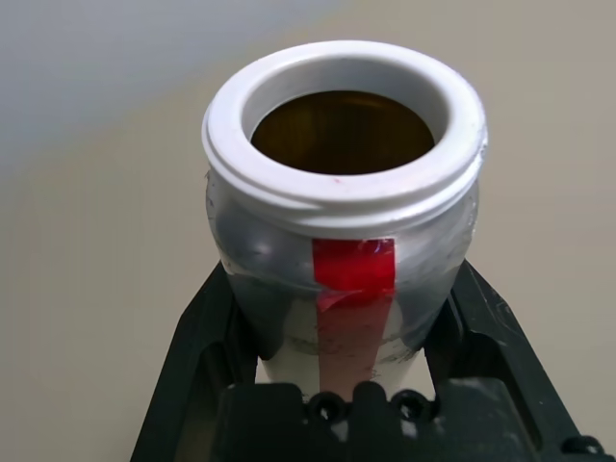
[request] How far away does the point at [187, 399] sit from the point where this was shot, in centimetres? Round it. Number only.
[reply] 7
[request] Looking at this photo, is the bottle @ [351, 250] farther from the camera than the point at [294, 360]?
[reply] Nope.
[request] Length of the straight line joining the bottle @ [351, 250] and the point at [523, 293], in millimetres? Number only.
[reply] 245
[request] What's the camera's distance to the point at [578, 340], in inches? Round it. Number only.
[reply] 9
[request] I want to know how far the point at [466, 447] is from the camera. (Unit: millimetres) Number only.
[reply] 53
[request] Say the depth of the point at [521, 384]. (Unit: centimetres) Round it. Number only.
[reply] 7
